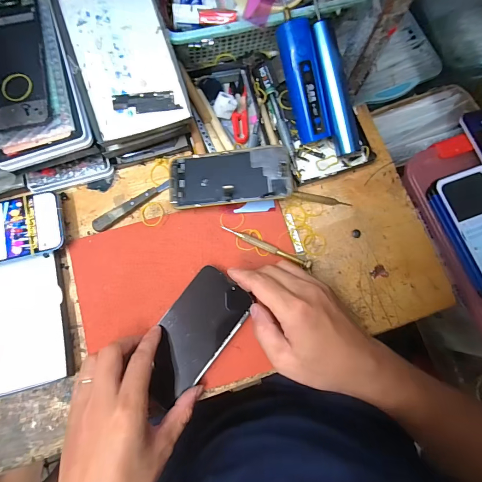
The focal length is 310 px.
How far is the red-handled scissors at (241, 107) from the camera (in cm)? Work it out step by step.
Edges: (240, 74), (244, 144)
Real size across the line of sight ≈ 9.2 cm
Size in the image = √((244 − 240)² + (144 − 74)²) = 70 px
Depth = focal length × real size ÷ size in the image = 310 × 9.2 ÷ 70 = 40.7 cm
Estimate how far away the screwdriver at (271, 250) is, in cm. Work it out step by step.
Edges: (221, 226), (311, 267)
Real size across the line of sight ≈ 11.6 cm
Size in the image = √((311 − 221)² + (267 − 226)²) = 99 px
Depth = focal length × real size ÷ size in the image = 310 × 11.6 ÷ 99 = 36.3 cm
